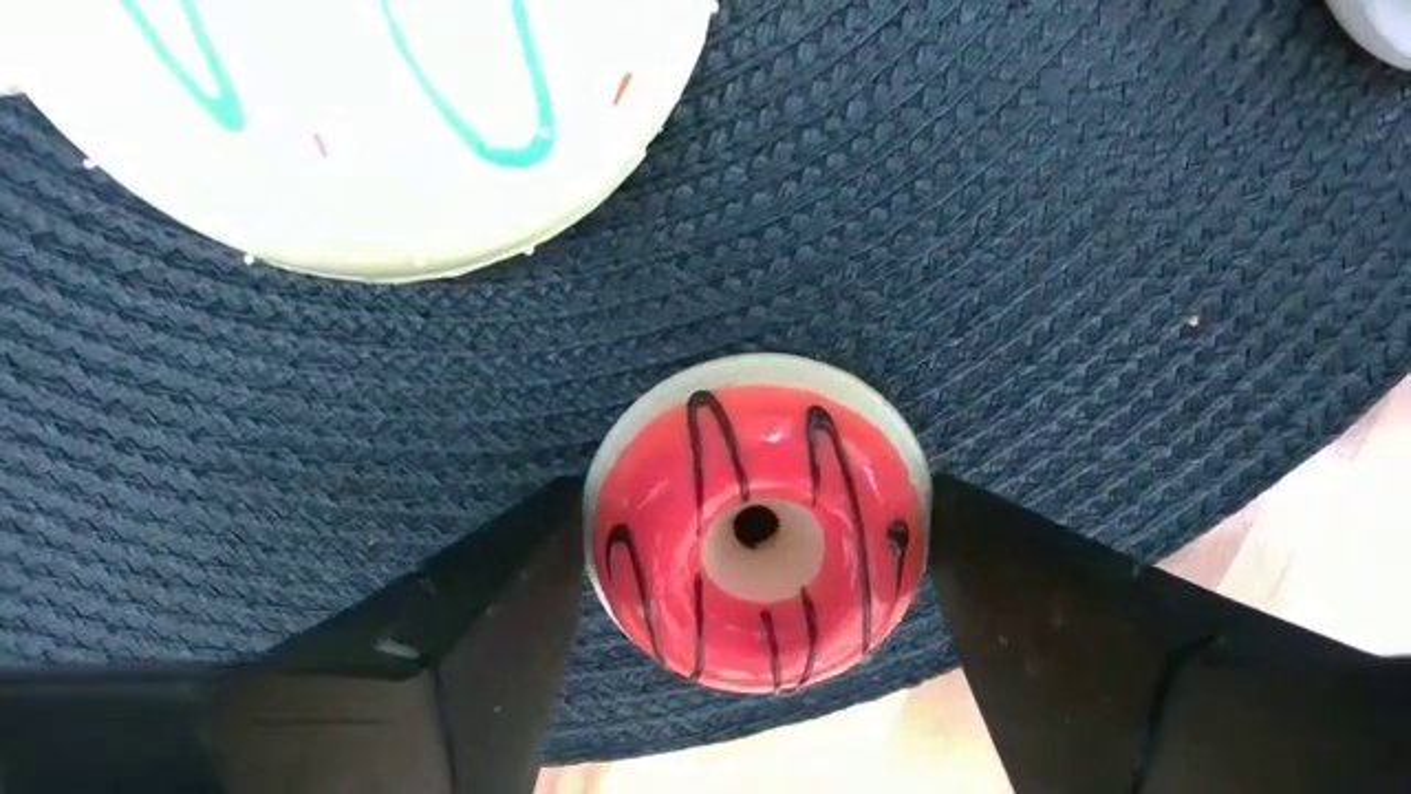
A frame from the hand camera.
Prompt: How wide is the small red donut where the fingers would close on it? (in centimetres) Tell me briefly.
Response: The small red donut: about 4.4cm.

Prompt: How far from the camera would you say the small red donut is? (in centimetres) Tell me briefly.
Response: About 9.1cm.

